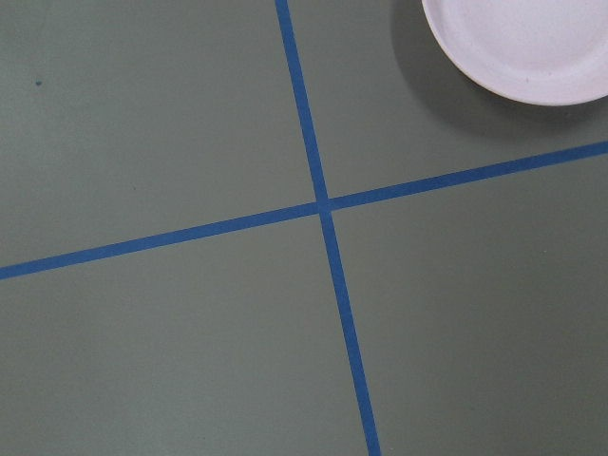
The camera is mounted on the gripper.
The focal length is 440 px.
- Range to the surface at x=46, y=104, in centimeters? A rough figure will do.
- Somewhere near 38 centimeters.
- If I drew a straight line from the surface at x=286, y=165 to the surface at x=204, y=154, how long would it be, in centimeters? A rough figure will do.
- About 7 centimeters, straight-line.
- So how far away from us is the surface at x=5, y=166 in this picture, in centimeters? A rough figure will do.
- 38 centimeters from the camera.
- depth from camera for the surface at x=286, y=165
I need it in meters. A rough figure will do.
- I'd estimate 0.37 meters.
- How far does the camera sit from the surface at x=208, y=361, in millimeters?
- Close to 369 millimeters.
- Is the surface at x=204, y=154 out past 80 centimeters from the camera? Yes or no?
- no
